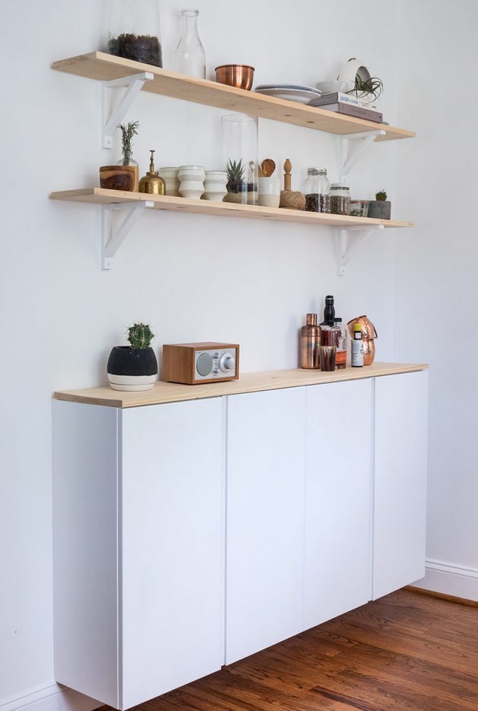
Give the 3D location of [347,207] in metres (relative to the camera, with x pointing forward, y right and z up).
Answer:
(2.93, 0.39, 0.54)

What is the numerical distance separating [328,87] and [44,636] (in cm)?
206

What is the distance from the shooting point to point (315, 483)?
2.58 metres

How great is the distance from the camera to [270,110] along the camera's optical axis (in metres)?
2.63

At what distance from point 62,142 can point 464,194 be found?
176 centimetres

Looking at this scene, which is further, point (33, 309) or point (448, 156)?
point (448, 156)

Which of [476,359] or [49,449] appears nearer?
[49,449]

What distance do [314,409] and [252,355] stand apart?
342mm

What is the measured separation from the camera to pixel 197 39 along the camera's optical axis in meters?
2.38

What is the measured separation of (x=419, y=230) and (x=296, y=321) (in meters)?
0.80

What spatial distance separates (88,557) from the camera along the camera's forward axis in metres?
2.07

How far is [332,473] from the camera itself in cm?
265

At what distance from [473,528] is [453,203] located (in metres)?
1.32

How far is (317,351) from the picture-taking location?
9.56 feet

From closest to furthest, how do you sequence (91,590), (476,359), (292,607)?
(91,590) < (292,607) < (476,359)

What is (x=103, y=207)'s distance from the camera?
2.25 metres

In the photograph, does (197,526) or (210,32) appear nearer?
(197,526)

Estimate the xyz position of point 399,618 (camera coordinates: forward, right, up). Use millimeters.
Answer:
(3047, 606, -996)

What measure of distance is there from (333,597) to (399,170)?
5.93 feet

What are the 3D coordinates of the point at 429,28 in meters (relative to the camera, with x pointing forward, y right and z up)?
(3.32, 0.78, 1.35)

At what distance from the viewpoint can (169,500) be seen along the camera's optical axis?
6.84 feet

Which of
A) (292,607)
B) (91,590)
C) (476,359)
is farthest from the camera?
(476,359)

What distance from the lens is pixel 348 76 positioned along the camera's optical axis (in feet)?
9.77
